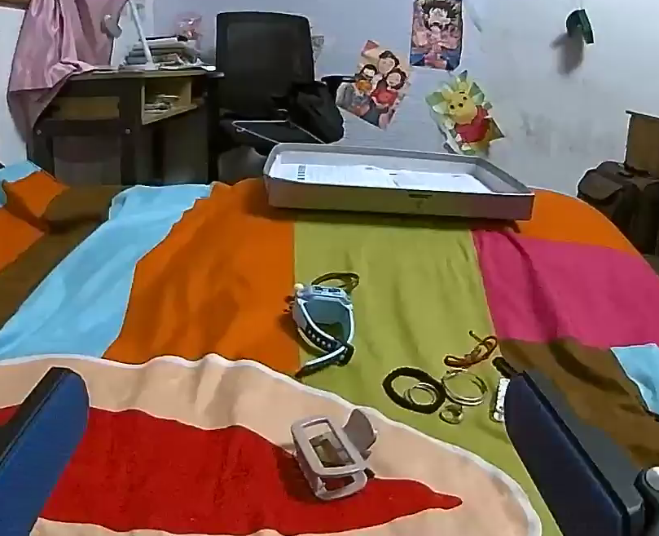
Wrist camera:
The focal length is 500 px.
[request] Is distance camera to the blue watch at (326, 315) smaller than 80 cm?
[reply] Yes
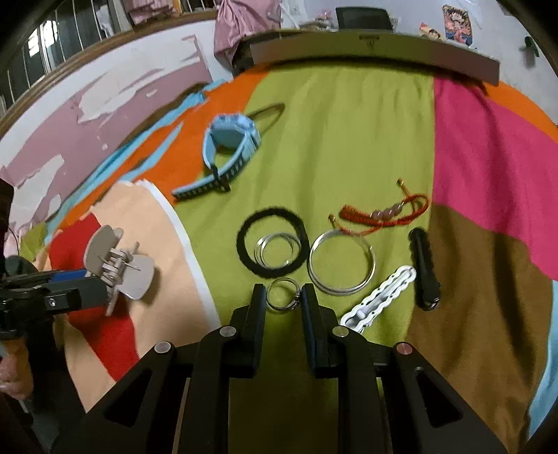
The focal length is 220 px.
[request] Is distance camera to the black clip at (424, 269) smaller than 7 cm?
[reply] No
